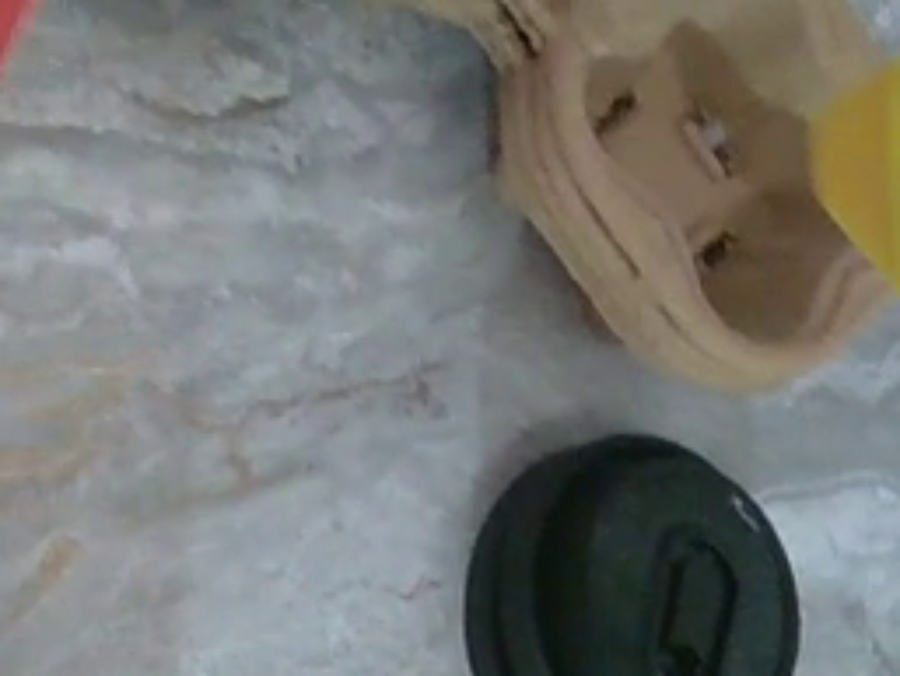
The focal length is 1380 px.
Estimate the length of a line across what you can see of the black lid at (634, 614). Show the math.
True size ≈ 8.6 cm
Edges: (467, 614), (796, 614)
Apparent size = 796 - 467 = 329 px
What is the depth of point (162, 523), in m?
0.307
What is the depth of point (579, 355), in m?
0.371
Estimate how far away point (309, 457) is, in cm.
32.7
